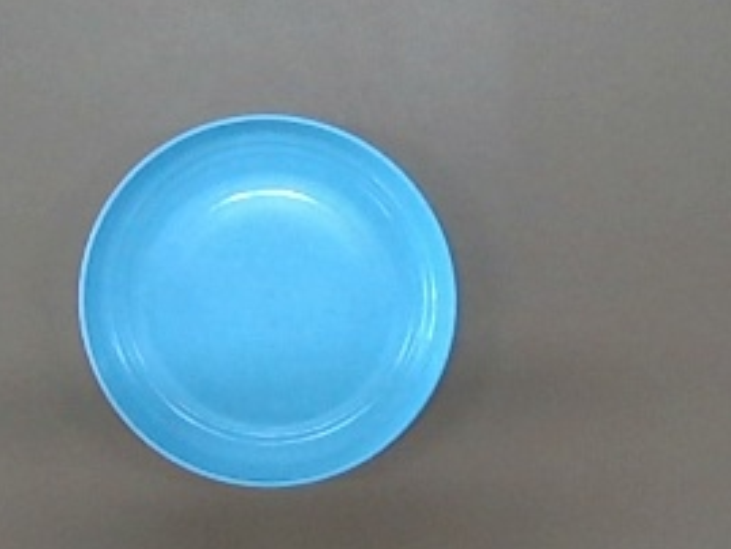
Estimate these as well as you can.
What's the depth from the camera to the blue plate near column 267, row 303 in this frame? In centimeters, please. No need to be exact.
57 cm
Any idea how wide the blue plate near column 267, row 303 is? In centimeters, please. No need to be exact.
20 cm
